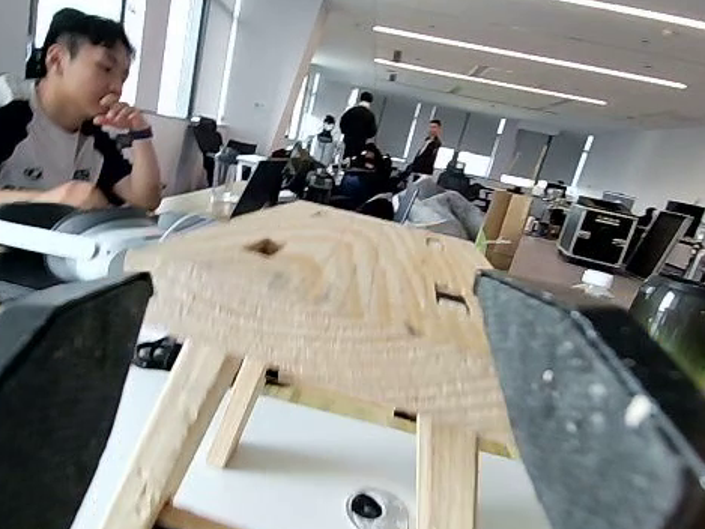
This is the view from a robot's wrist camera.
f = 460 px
Operator: what is distance of the spot at pixel column 24, row 232 to the camera
Give it in cm.
Robot: around 58.4 centimetres
Operator: Along the viewing direction, how far away is the spot at pixel column 698, row 298 (cm)?
Robot: around 51.6 centimetres
Operator: Okay, the spot at pixel column 9, row 152 versus the spot at pixel column 329, row 329: which one's closer to the camera?
Robot: the spot at pixel column 329, row 329
Operator: Give me the range from the camera to the spot at pixel column 131, row 292. Give it in cm.
Robot: around 8.5 centimetres
Operator: Range to the spot at pixel column 193, row 335 (cm)?
Robot: around 16.3 centimetres
Operator: Q: distance between the spot at pixel column 9, row 152 and the spot at pixel column 24, row 232 (cm)?
Robot: around 54.7 centimetres
Operator: what is distance of the spot at pixel column 230, row 290 to the camera
Give it in cm.
Robot: around 16.0 centimetres
